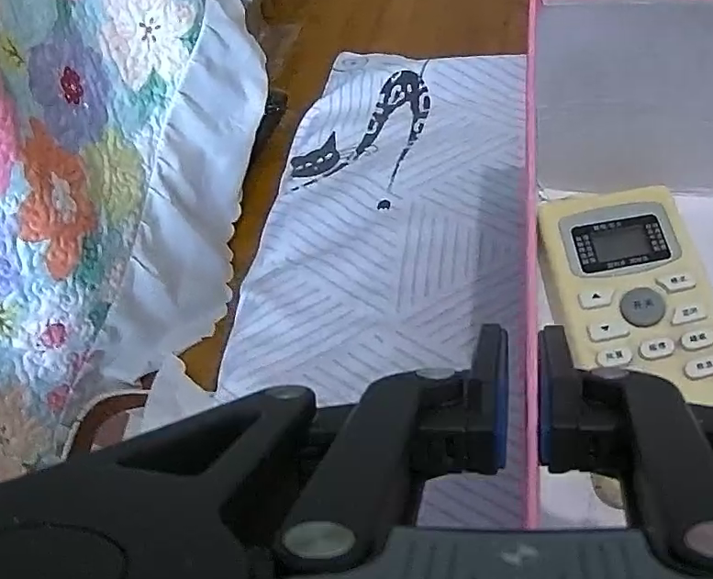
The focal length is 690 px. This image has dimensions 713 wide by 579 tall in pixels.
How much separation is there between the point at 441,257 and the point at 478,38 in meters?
1.138

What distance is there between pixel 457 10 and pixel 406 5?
0.373 feet

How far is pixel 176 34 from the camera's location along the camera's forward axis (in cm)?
91.7

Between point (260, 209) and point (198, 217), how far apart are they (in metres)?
0.155

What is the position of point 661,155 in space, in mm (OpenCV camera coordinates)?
(117, -51, 242)

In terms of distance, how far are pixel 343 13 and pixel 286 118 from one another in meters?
0.331

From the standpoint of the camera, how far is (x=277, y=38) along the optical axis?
1400 mm

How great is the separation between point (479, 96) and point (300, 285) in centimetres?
12.8

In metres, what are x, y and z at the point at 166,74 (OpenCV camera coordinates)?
(-0.285, -0.295, 0.934)

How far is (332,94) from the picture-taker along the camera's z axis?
0.343 meters

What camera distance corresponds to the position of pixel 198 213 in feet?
3.374

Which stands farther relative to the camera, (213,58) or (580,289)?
(213,58)

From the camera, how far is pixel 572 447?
0.303 ft

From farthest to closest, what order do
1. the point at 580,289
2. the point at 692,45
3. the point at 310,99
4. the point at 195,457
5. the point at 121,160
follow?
the point at 310,99
the point at 121,160
the point at 580,289
the point at 692,45
the point at 195,457

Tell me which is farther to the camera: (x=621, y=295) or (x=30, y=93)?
(x=30, y=93)

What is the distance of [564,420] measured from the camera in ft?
0.306

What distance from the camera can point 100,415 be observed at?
0.962 meters

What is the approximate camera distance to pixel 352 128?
32.4cm

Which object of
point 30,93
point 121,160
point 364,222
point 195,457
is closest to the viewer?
point 195,457

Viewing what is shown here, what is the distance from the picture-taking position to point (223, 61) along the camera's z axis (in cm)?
99.3

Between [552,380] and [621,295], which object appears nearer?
[552,380]

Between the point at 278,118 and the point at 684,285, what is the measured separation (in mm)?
1065

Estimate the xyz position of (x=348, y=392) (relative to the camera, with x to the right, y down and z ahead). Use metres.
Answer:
(-0.004, 0.037, 0.249)
